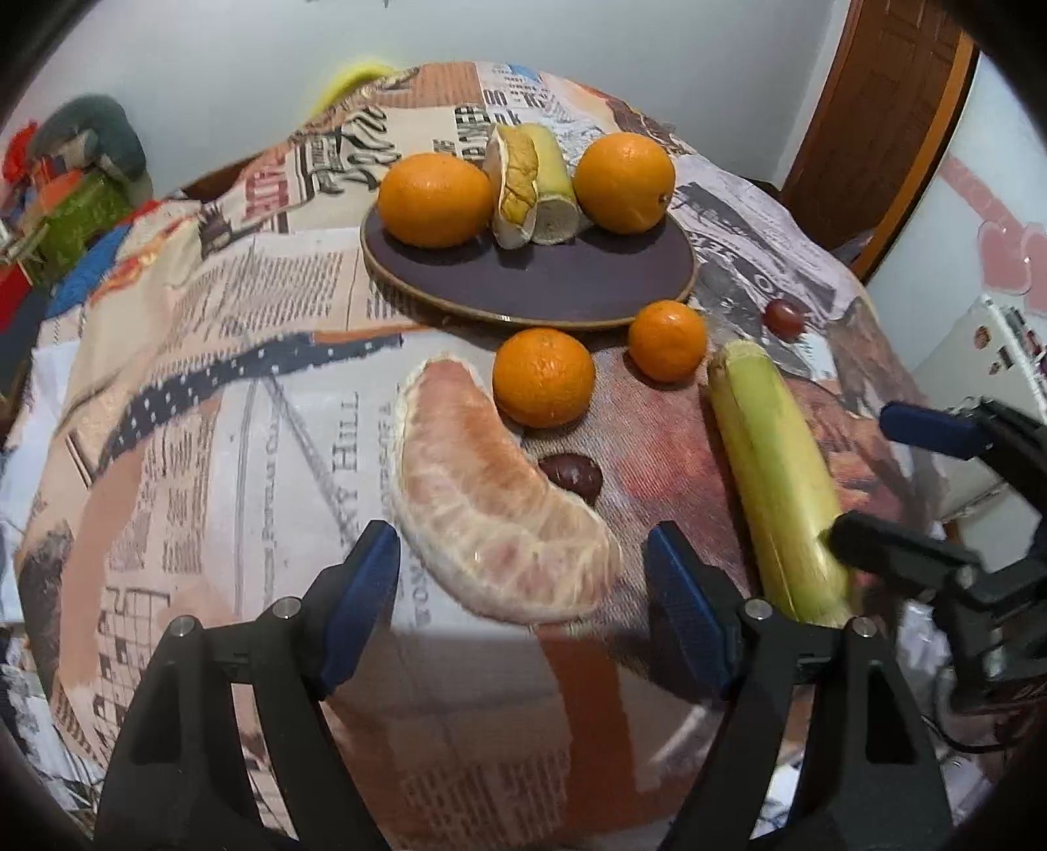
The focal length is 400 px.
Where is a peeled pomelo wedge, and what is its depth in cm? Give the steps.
Pixel: (491, 505)
Edges: (422, 563), (535, 464)
Size in the image = sqrt((535 - 422)^2 + (563 - 464)^2) = 150 px
Real size ≈ 4.4 cm
Distance = focal length * real size / size in the image = 400 * 4.4 / 150 = 11.7 cm
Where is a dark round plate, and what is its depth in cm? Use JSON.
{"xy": [557, 282], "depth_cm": 20.0}
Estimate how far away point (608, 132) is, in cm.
39.0
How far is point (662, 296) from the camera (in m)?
0.190
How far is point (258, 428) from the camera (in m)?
0.129
